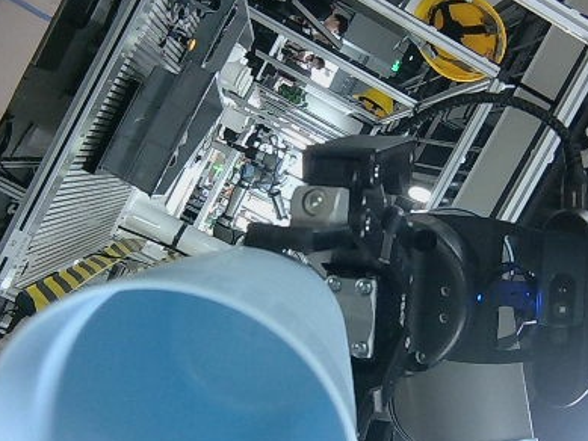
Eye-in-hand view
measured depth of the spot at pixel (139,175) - 82.1in
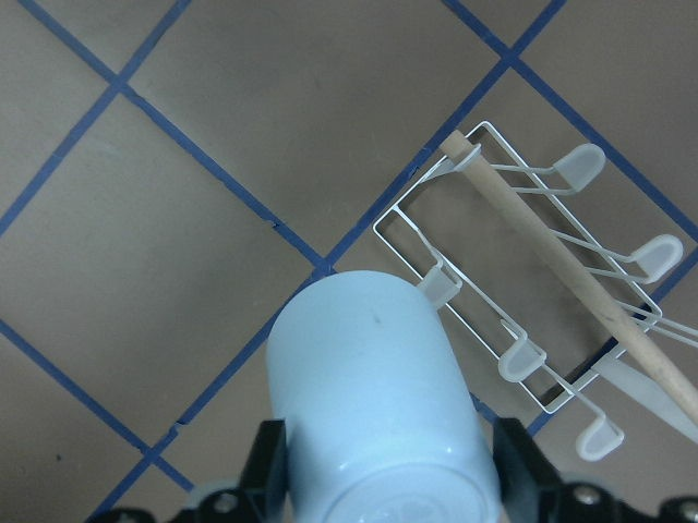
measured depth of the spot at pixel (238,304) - 17.9in
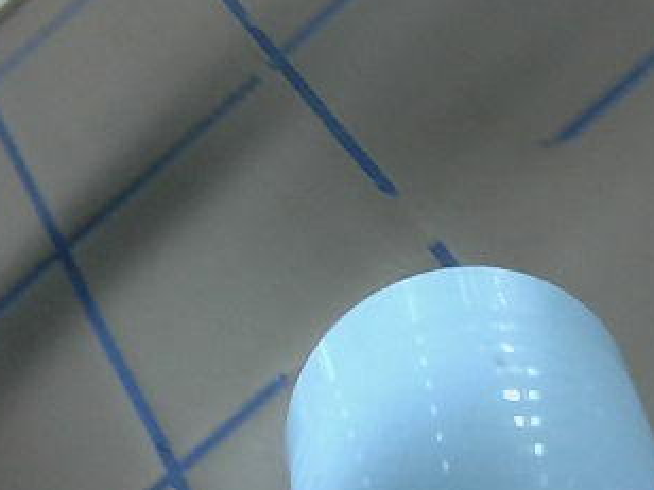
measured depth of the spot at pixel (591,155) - 25.1in
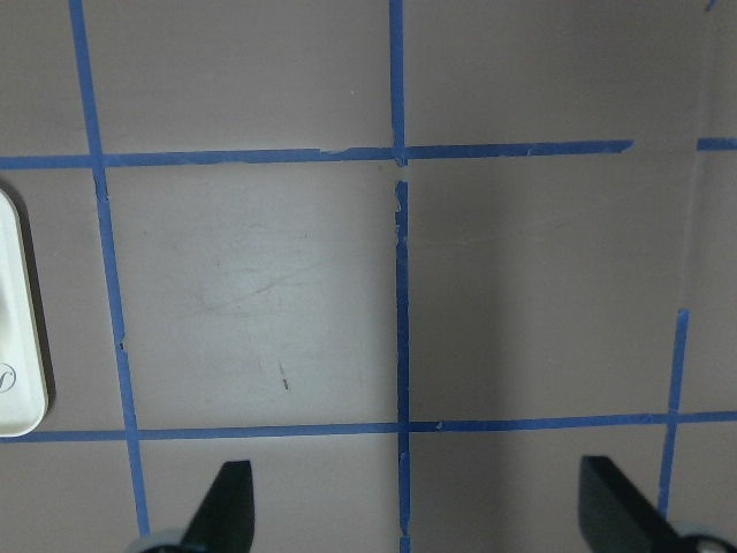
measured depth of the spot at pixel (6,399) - 18.2in
